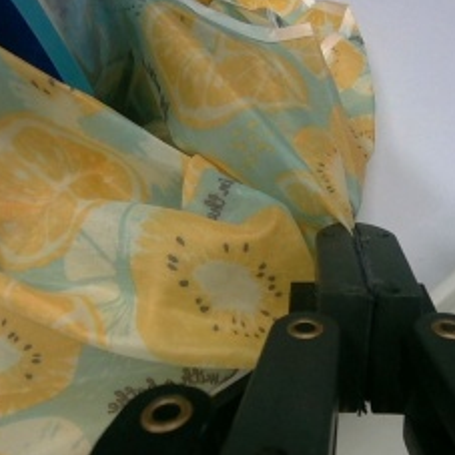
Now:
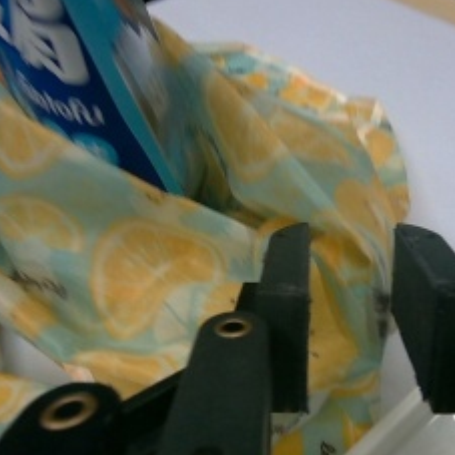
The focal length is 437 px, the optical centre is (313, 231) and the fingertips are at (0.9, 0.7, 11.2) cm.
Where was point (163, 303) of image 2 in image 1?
[77, 230]
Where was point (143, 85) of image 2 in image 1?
out of view
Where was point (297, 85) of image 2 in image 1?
out of view
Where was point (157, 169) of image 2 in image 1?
[43, 42]
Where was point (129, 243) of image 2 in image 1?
[21, 148]
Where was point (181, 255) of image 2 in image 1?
[91, 168]
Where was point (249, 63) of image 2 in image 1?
out of view
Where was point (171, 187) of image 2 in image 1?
[69, 73]
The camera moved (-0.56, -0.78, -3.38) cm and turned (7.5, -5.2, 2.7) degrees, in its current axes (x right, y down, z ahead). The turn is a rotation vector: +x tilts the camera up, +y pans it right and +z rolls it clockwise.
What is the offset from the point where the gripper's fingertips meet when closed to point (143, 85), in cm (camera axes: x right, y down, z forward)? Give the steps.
Match in image 1: out of view, so can't triangulate
Depth ≈ 13.2 cm
Right of the camera = (x − centre x) × depth ÷ focal length = (143 − 313) × 13.2 ÷ 437 = -5.1 cm
Down from the camera = (y − centre y) × depth ÷ focal length = (85 − 231) × 13.2 ÷ 437 = -4.4 cm
Offset = (right, down, depth) − fingertips = (-5.1, -4.4, 13.2) − (0.9, 0.7, 11.2) = (-6.0, -5.1, 2.0) cm
Would closing now pinch that exact spot? no
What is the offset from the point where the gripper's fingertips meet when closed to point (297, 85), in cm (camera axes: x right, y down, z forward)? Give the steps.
Match in image 1: out of view, so can't triangulate
Depth ≈ 31.0 cm
Right of the camera = (x − centre x) × depth ÷ focal length = (297 − 313) × 31.0 ÷ 437 = -1.1 cm
Down from the camera = (y − centre y) × depth ÷ focal length = (85 − 231) × 31.0 ÷ 437 = -10.4 cm
Offset = (right, down, depth) − fingertips = (-1.1, -10.4, 31.0) − (0.9, 0.7, 11.2) = (-2.0, -11.1, 19.8) cm
Would closing now pinch that exact spot? no
